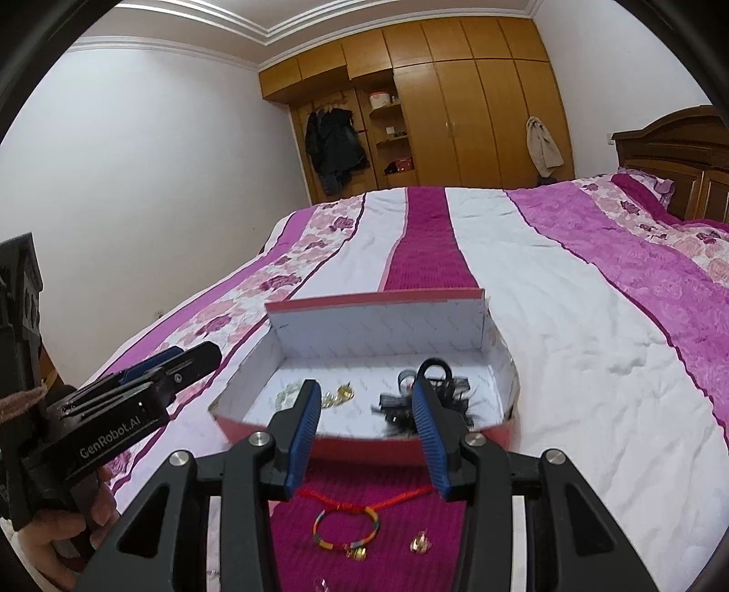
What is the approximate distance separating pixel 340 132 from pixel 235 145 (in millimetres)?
1227

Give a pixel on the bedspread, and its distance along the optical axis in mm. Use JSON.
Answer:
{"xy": [569, 328], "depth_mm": 292}

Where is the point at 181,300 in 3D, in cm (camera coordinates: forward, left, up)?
(160.5, 124.3, 10.7)

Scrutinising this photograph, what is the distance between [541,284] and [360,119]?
3.110 metres

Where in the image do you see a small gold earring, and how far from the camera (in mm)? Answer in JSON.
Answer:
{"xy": [419, 544], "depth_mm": 138}

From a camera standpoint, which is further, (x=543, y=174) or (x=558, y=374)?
(x=543, y=174)

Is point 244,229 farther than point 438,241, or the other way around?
point 244,229

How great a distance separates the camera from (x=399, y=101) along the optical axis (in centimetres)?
219.4

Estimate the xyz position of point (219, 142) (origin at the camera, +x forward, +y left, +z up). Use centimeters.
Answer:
(180.7, 123.5, 148.3)

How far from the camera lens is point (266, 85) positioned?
7.047 ft

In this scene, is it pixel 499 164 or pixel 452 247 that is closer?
pixel 452 247

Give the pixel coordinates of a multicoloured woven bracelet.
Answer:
[346,530]

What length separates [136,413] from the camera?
0.077 m

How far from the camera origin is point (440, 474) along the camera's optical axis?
7.1 cm

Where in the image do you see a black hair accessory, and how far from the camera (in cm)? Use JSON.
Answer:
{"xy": [453, 400], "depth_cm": 21.0}

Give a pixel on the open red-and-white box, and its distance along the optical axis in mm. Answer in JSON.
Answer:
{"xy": [382, 318], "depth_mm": 325}

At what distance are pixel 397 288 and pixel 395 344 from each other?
0.663 ft

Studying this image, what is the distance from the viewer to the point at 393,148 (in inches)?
104.76

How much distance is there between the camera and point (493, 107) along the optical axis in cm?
179.6

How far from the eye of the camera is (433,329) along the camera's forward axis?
31.7 centimetres

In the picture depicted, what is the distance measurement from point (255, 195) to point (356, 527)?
271.9 centimetres

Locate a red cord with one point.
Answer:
[354,507]

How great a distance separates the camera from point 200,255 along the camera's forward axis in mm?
1759
